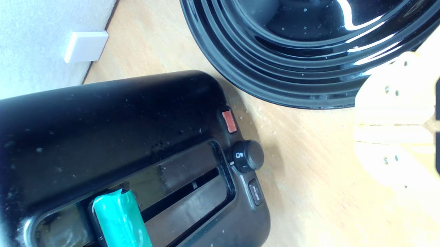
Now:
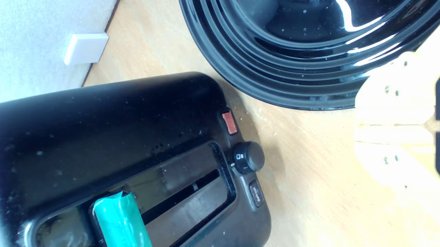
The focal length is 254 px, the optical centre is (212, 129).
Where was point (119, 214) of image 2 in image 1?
[118, 211]
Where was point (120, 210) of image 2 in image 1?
[119, 207]
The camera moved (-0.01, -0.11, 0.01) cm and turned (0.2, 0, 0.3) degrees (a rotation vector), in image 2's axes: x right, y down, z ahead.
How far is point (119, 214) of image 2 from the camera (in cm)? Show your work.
Same point in image 1: (118, 211)
Lens distortion: small
Without the rotation = (118, 211) rotated by (-0.2, 0, -0.3) degrees = (118, 212)
Parallax in y = 212 - 214 = -2 px, too small to triangulate
Depth ≈ 18.1 cm
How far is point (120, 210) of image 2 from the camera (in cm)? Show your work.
Same point in image 1: (119, 207)
Lens distortion: small
Without the rotation = (119, 207) rotated by (-0.2, 0, -0.3) degrees = (119, 208)
Parallax in y = 208 - 210 = -2 px, too small to triangulate
Depth ≈ 18.1 cm
